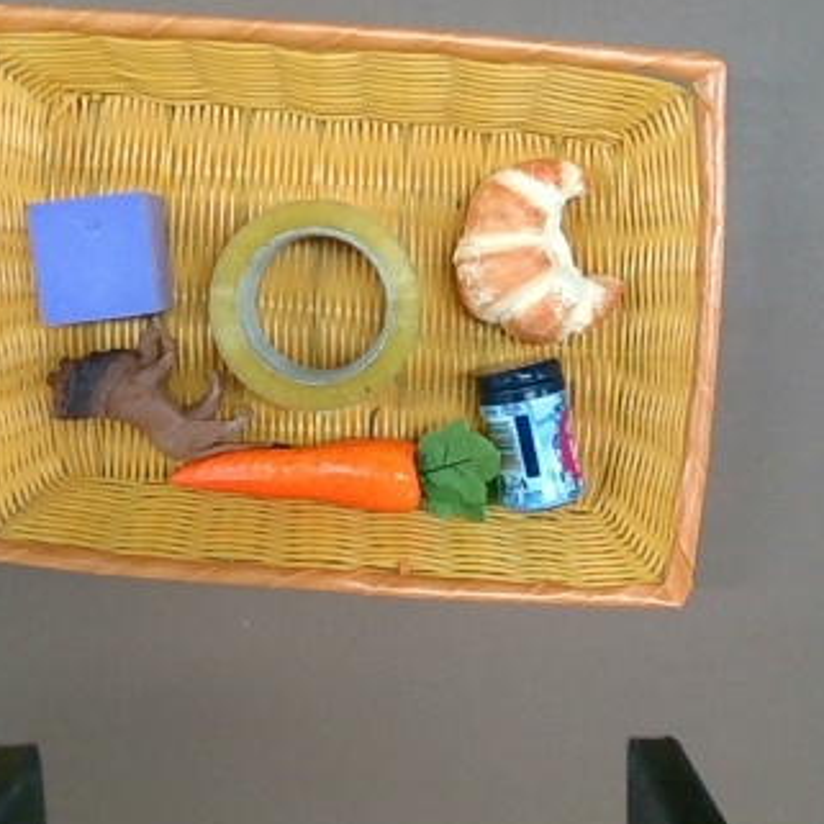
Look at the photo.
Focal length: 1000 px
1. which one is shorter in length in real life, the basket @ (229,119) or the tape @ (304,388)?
The tape.
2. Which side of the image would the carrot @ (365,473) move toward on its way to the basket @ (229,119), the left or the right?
Left.
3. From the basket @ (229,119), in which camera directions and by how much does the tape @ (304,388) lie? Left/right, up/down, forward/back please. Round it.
4cm right, 15cm down and 1cm back.
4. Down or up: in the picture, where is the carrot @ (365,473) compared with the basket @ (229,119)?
Down.
